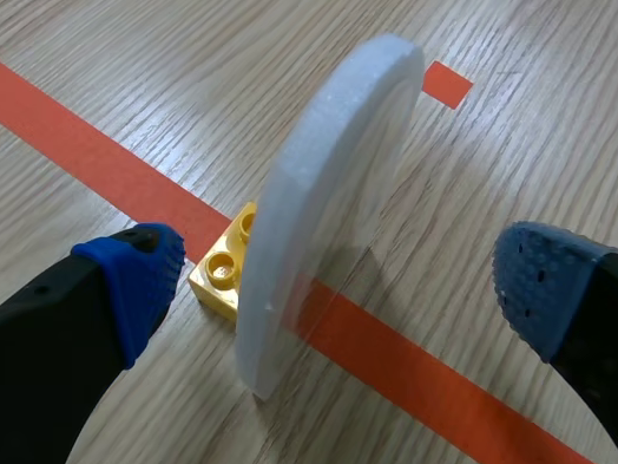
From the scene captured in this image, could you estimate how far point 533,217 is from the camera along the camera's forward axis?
175 mm

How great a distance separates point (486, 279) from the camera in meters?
0.163

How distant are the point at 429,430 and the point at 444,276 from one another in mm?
50

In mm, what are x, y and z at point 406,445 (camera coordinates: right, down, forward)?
(29, 63, 138)

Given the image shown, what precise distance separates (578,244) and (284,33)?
0.517ft

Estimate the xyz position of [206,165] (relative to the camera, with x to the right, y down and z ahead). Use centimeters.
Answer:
(-3.8, -2.5, 17.1)

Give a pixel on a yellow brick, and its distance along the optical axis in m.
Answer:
(223, 263), 0.137 m

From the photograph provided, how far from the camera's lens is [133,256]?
0.093 meters

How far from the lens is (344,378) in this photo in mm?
145

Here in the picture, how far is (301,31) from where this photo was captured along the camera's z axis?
0.667 feet

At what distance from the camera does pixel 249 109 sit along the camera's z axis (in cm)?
18.4

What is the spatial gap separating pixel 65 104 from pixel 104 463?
13.0 centimetres

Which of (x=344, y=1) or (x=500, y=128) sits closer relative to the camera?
(x=500, y=128)

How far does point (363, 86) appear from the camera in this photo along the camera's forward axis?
0.212 ft

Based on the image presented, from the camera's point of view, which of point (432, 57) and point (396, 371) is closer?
point (396, 371)

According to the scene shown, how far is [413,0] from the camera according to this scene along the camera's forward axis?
21.7 cm

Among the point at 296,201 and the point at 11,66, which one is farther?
the point at 11,66

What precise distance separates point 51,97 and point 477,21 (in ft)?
0.619

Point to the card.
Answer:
[328, 210]
